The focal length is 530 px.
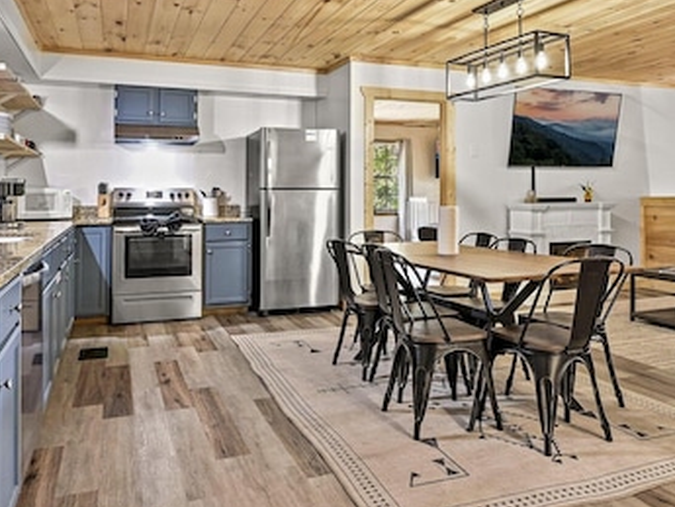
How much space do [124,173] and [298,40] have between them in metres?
2.13

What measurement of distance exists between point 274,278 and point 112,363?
183cm

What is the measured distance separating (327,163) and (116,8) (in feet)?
7.72

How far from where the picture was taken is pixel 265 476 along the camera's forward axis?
2268 millimetres

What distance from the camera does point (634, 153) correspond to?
22.3 feet

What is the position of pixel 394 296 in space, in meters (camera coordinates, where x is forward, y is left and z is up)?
(2.68, -0.25, -0.19)

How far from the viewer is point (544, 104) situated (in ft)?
19.8

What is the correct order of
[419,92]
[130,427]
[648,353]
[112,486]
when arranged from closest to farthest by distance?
[112,486] < [130,427] < [648,353] < [419,92]

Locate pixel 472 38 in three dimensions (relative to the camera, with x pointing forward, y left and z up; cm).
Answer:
(459, -111, 184)

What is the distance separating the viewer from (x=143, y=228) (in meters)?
4.37

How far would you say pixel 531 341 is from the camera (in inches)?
108

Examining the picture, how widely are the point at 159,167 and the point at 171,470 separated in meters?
3.54

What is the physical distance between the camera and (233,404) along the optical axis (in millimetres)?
2967

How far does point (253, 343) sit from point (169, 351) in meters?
0.63

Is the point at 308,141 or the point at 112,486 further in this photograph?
the point at 308,141

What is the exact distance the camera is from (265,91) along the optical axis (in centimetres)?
526

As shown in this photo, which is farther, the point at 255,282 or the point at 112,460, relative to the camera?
the point at 255,282

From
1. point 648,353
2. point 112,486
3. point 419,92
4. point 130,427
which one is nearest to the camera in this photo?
point 112,486

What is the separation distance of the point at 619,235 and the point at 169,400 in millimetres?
5698

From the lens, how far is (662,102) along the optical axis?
6911 millimetres

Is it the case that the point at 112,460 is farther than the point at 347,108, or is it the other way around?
the point at 347,108

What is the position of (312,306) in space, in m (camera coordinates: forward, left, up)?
(5.22, 0.28, -0.49)

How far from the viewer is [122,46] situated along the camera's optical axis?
4.34 m
